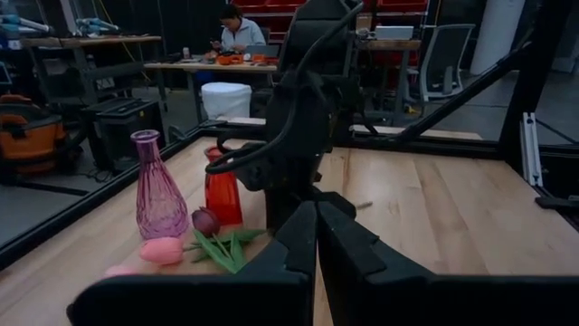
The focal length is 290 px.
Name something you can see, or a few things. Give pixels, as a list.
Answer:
- person [237, 26]

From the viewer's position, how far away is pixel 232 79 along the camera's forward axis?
2876 millimetres

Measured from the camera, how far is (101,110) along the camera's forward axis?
2119 millimetres

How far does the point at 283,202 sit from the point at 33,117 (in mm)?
2657

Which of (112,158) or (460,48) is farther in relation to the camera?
(460,48)

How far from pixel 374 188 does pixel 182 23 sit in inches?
160.70

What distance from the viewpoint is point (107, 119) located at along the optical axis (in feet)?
6.712

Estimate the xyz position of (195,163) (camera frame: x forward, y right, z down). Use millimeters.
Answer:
(621, -203, -5)

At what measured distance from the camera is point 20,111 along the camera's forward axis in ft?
6.976

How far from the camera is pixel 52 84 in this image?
2882mm

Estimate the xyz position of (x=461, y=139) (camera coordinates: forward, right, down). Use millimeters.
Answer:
(684, 401, -61)

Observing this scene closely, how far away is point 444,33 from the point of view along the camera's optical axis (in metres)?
2.641

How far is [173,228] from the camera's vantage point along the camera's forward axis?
0.402 meters

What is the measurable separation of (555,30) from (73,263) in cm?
82.8

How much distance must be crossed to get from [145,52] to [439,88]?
3388 mm

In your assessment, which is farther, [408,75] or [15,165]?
[408,75]

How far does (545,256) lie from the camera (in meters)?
0.365

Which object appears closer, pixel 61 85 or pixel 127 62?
pixel 61 85
